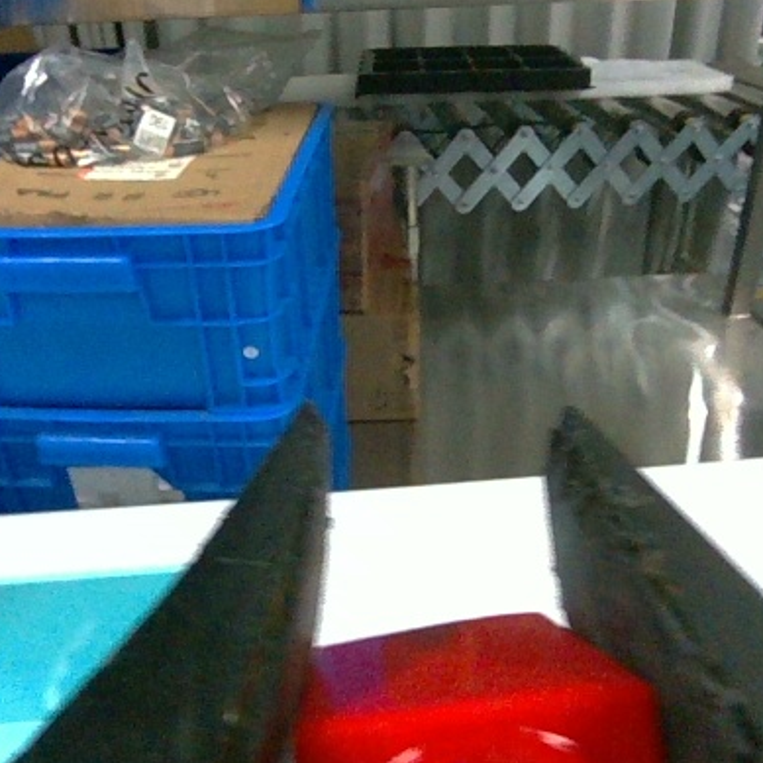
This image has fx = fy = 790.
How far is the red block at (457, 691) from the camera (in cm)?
6.9
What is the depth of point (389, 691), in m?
0.071
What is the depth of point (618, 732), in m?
0.067
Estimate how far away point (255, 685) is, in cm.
6.1
